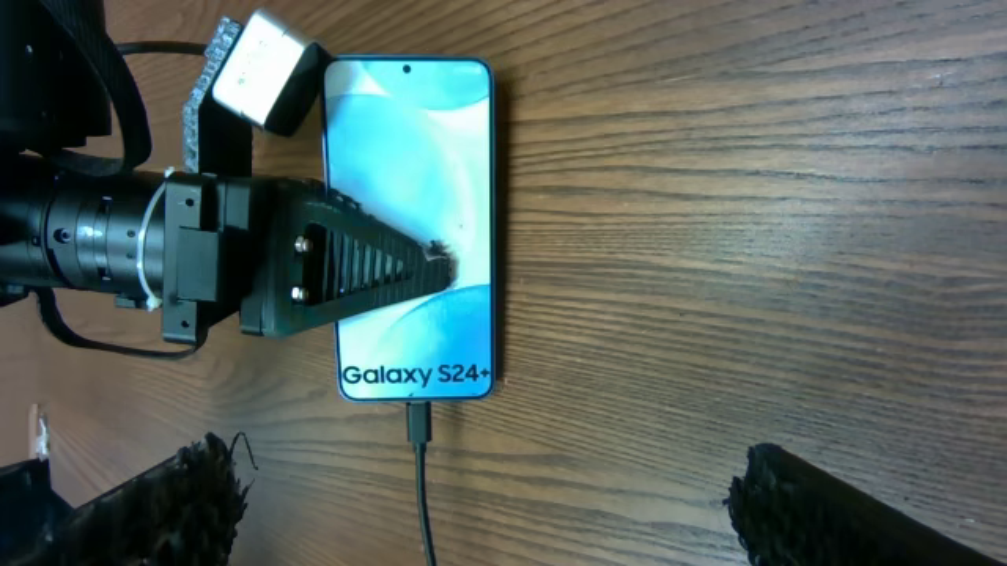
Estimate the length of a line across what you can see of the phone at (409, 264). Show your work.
Physical size ≈ 15.8 cm
Opposite edges: (409, 57), (409, 400)
Size in pixels = 400 − 57 = 343 px
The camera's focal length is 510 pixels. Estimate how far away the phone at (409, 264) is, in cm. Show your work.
Depth = focal length × physical size / size in pixels = 510 × 15.8 / 343 = 23.5 cm
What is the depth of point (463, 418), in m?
0.275
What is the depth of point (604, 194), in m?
0.221
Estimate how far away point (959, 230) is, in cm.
15.7
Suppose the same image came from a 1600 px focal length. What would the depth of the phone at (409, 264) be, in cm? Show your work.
Depth = focal length × physical size / size in pixels = 1600 × 15.8 / 343 = 73.7 cm
